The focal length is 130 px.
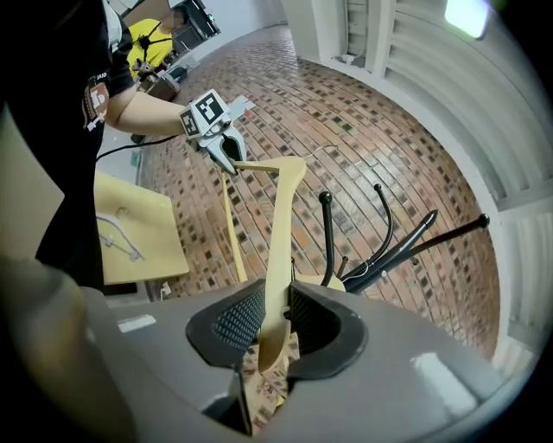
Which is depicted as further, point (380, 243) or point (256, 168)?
point (380, 243)

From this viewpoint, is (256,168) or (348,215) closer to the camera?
(256,168)

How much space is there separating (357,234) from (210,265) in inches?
29.63

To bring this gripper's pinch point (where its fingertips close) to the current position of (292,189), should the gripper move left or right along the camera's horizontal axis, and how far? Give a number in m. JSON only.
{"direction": "right", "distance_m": 0.025}

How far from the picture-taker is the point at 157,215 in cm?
67.3

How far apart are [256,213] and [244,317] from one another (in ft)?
1.88

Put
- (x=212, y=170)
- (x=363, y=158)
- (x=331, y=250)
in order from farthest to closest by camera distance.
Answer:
(x=212, y=170) > (x=363, y=158) > (x=331, y=250)

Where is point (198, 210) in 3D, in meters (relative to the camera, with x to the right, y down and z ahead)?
(-0.504, -0.045, 0.746)

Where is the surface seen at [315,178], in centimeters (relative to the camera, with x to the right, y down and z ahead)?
(17.6, -18.3, 58.2)

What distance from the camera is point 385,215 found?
46.9 cm

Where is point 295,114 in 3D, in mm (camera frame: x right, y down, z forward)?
(110, -642, 683)

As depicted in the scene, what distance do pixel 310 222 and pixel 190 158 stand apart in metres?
1.04

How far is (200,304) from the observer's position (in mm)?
60

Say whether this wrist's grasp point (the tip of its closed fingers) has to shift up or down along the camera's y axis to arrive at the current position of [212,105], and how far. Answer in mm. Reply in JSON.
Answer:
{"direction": "up", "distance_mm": 279}

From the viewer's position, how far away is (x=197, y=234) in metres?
0.71

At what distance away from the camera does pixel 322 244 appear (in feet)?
1.72

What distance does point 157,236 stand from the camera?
601mm

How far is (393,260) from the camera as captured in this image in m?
0.21

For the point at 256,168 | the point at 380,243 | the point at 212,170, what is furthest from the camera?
the point at 212,170

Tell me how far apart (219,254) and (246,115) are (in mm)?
967

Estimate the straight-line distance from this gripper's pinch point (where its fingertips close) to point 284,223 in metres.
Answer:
0.06

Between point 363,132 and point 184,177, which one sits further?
point 184,177

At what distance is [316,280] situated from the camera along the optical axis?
0.27m

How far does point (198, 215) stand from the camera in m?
0.74

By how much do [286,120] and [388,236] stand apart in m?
0.81

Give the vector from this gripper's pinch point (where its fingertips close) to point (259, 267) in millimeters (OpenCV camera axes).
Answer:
(-79, 180, 473)

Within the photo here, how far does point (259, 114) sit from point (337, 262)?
101.4 cm
